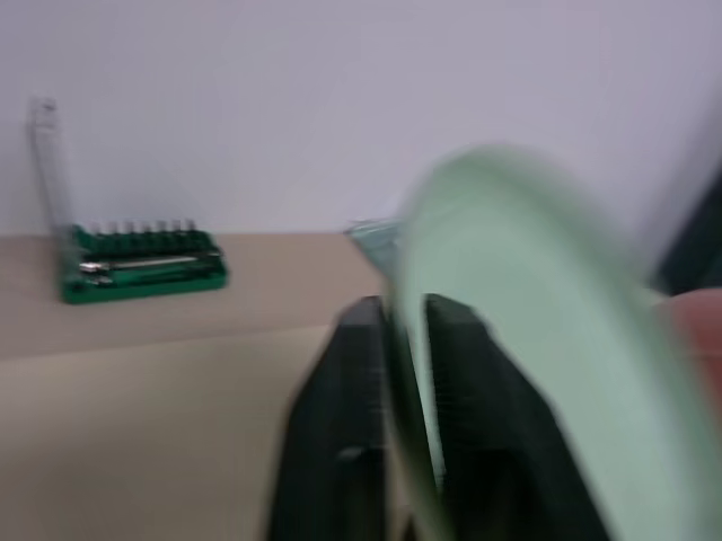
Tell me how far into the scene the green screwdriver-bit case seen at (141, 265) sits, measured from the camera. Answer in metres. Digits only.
0.417
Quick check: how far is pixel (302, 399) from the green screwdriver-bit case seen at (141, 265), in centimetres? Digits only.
40.2
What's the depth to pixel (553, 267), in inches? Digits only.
7.4
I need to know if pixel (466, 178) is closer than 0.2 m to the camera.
Yes
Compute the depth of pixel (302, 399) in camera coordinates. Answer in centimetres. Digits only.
6.8
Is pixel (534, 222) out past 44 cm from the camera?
No
